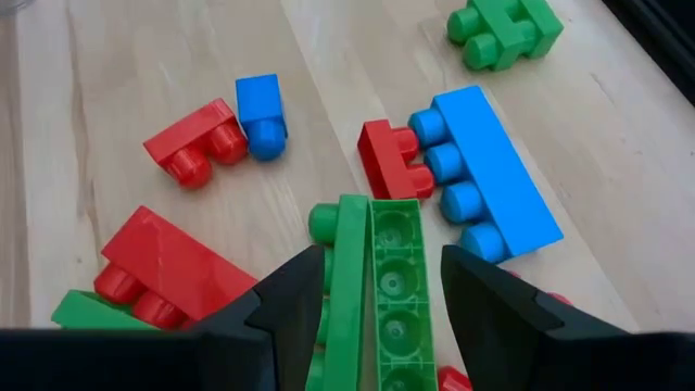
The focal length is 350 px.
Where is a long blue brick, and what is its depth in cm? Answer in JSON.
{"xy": [491, 197], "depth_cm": 23.3}
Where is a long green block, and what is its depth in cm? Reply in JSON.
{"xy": [406, 367], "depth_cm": 18.9}
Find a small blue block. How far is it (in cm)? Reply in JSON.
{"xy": [258, 99], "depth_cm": 25.8}
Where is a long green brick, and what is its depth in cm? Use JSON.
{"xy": [83, 311], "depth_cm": 20.2}
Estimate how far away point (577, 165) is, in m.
0.279
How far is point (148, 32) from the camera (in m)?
0.320
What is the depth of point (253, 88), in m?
0.261
